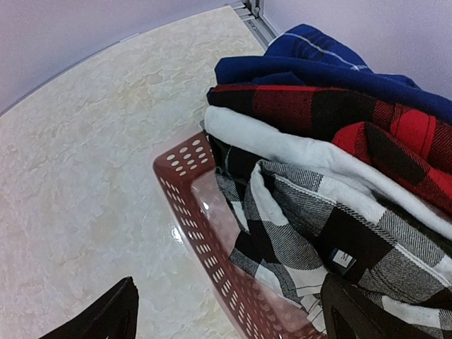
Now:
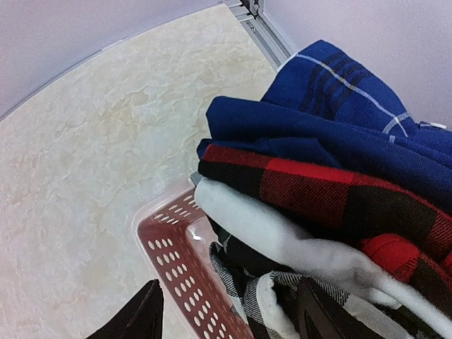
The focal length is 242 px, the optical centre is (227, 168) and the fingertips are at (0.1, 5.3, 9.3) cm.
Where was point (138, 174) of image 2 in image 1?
[151, 138]
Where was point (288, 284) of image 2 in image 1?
[273, 171]
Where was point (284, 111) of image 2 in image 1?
[270, 58]
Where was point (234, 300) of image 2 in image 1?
[236, 205]
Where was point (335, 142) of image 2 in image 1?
[303, 69]
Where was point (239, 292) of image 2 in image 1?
[240, 196]
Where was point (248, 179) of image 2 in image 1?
[244, 98]
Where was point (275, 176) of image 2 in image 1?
[262, 93]
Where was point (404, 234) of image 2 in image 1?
[356, 120]
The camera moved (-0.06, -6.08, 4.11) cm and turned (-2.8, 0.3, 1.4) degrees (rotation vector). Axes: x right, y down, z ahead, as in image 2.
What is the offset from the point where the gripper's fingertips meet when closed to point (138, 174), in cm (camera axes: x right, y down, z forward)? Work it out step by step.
Match in image 1: (151, 138)
Lens distortion: small
Without the rotation = (151, 138) rotated by (2.8, -0.3, -1.4) degrees = (148, 128)
Parallax in y = 128 − 174 = -46 px
Pixels from centre = 128 − 168 = -40 px
Depth = (focal length × move down − pixels from centre × move ahead) / parallax = (242 × (-6.08) − (-40) × 4.11) / (-46) = (-1471.36 − (-164.4)) / (-46) = -1306.96 / (-46) = 28.4 cm
Right of the camera ≈ -11.0 cm
Down from the camera ≈ 0.7 cm
Offset = (right, down, depth) − fingertips = (-11.0, 0.7, 28.4) − (0.1, 5.3, 9.3) = (-11.1, -4.6, 19.1) cm
Between the fingers? no
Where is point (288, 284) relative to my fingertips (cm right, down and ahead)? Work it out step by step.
Match in image 1: (273, 171)
Lens distortion: too large to triangulate
Depth ≈ 9.8 cm
Right of the camera ≈ 2.8 cm
Down from the camera ≈ 5.2 cm
Offset = (right, down, depth) − fingertips = (2.8, 5.2, 9.8) − (0.1, 5.3, 9.3) = (2.7, -0.1, 0.5) cm
Between the fingers? maybe
